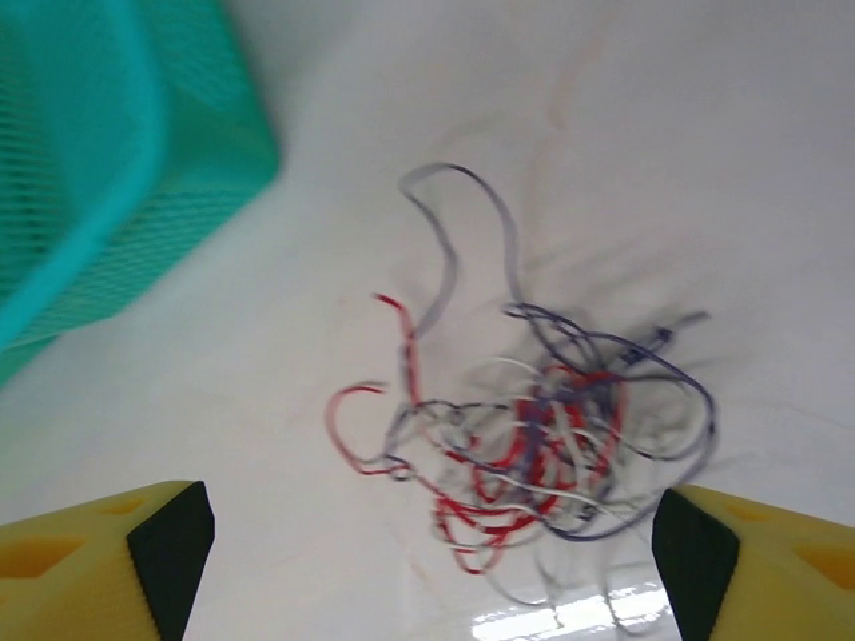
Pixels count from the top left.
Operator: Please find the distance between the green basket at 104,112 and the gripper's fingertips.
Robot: It's 404 millimeters.
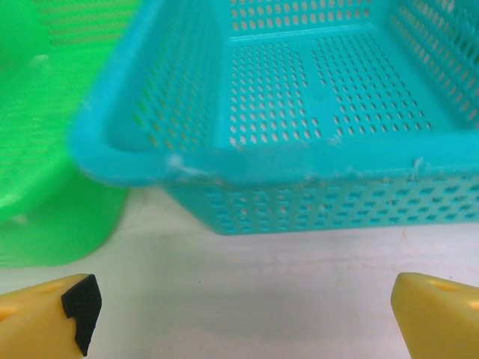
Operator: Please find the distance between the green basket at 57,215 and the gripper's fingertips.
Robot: It's 100 millimeters.
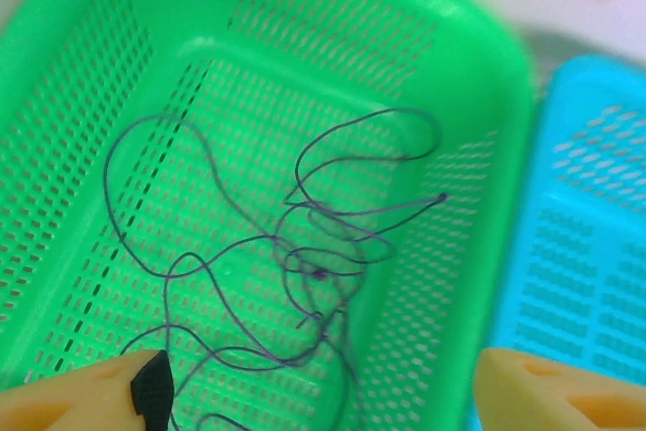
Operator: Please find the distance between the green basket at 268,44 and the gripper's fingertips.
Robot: It's 265 millimeters.
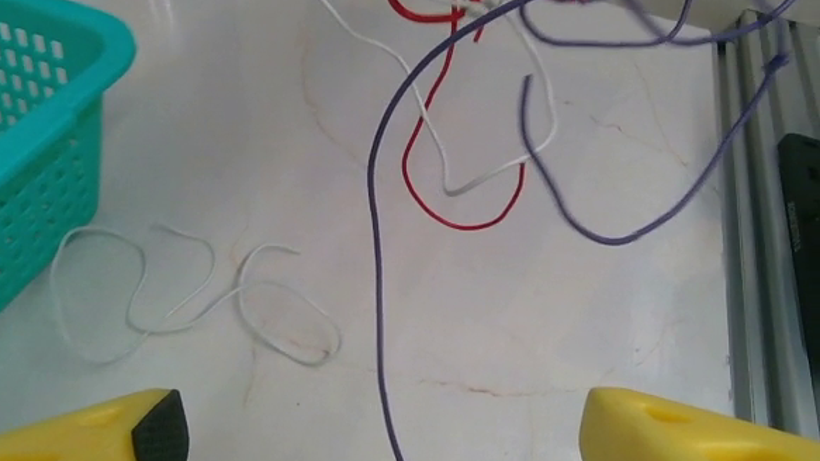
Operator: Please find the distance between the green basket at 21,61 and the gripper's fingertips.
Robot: It's 278 millimeters.
